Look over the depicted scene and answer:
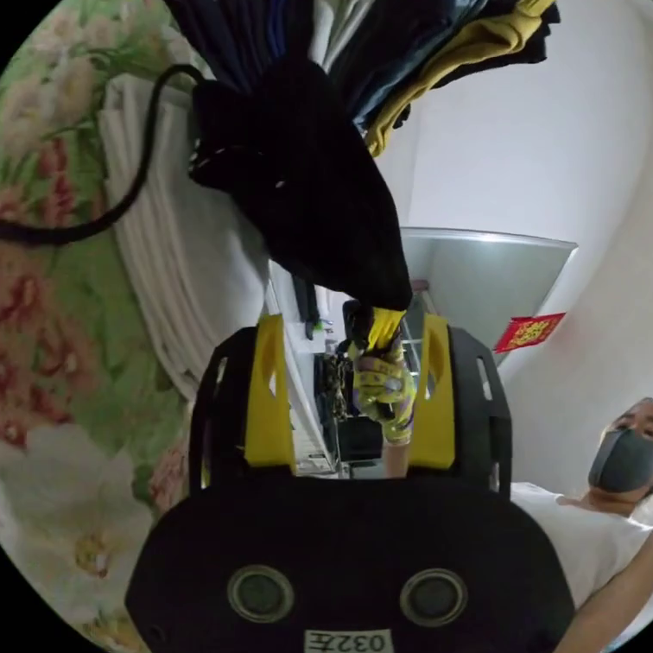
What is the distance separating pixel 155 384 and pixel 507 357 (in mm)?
2734

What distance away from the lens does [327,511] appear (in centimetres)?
4.7

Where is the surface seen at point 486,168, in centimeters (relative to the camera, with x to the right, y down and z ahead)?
(77.3, -79.0, 87.9)

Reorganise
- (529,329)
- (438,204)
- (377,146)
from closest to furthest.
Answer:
1. (377,146)
2. (438,204)
3. (529,329)

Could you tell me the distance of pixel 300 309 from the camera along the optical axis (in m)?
1.059

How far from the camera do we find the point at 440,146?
0.837 metres

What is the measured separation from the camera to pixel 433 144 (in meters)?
0.834

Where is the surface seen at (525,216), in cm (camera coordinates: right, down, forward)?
(116.9, -65.7, 104.5)

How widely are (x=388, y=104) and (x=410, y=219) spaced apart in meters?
0.940

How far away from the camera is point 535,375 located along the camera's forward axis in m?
2.039

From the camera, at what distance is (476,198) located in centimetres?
101.1

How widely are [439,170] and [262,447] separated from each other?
127.3cm

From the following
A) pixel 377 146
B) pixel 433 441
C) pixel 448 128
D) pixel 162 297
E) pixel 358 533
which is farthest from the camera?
pixel 448 128

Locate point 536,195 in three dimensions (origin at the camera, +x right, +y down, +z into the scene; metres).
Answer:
(1.191, -0.757, 0.935)

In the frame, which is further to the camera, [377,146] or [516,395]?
[516,395]

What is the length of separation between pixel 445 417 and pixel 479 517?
0.034 metres

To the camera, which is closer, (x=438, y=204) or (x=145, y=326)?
(x=145, y=326)

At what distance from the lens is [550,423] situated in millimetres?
1712

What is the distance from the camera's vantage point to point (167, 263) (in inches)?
6.12

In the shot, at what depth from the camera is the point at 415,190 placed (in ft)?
3.330

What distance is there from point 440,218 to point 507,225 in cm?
46.5

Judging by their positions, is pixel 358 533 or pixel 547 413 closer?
pixel 358 533

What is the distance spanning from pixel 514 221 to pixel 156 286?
5.392 feet
